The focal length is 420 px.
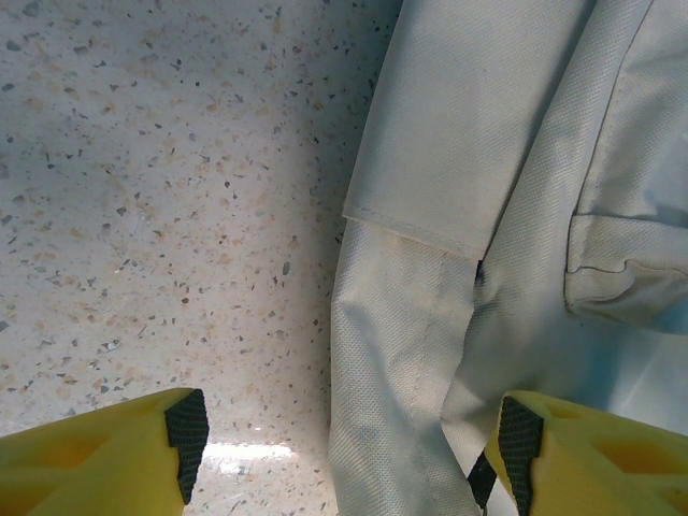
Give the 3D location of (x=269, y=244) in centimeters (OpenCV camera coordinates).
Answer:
(-3.0, -0.5, 16.7)

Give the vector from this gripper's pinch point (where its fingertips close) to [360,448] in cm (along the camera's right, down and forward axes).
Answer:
(0.5, 3.4, 5.5)

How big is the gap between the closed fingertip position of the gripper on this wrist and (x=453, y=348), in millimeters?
81

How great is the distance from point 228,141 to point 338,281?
65 mm

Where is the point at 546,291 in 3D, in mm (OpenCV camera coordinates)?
(78, 13, 160)

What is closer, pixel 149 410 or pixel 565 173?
pixel 149 410

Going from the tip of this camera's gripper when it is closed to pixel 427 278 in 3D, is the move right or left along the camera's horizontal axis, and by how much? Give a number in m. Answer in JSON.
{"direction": "right", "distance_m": 0.029}

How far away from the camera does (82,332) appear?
138 mm

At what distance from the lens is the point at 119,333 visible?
0.472ft

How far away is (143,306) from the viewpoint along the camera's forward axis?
0.480ft

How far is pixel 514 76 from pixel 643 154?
6.0cm

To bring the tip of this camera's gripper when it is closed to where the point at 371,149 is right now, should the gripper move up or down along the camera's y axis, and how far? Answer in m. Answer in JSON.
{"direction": "up", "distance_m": 0.070}

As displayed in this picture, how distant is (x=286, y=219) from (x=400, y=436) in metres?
0.094

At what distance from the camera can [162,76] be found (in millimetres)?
137

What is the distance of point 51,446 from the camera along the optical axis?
0.222 ft

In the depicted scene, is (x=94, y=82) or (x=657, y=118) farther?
(x=657, y=118)

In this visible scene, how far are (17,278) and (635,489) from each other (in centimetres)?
15.7

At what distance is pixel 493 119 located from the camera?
0.492ft

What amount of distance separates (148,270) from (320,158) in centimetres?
7.9

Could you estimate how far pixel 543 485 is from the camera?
0.073 metres

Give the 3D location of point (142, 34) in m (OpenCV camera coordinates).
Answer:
(-0.064, -0.071, 0.132)

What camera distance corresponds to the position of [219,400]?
16.8 centimetres

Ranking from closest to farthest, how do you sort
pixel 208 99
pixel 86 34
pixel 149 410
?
pixel 149 410, pixel 86 34, pixel 208 99

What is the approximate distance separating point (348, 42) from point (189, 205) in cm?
9.2

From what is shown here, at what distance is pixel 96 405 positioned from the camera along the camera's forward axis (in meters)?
0.144

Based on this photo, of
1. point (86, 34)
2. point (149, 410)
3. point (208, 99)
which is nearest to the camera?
point (149, 410)
